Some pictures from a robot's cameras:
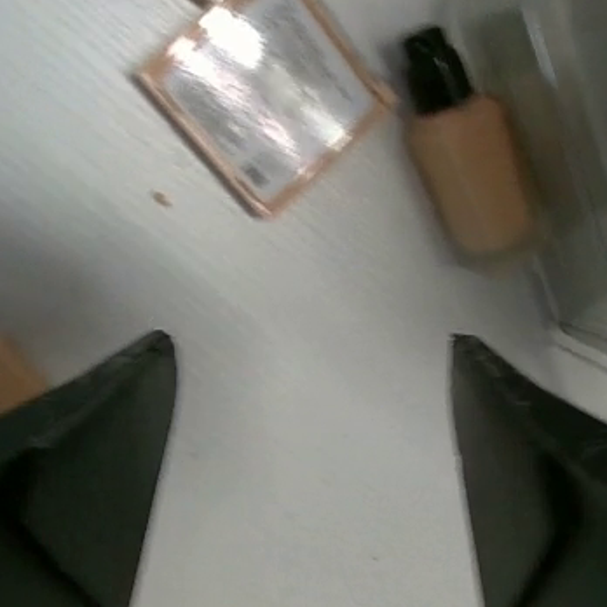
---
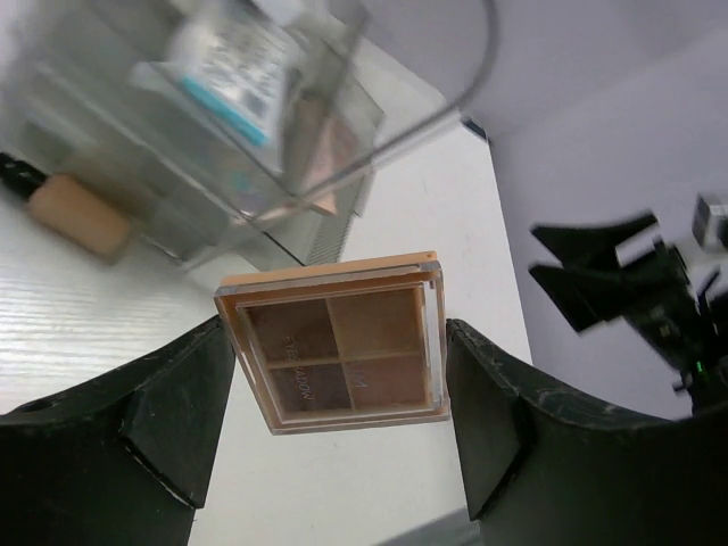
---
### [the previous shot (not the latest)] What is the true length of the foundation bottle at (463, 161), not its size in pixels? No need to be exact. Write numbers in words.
ninety-three millimetres

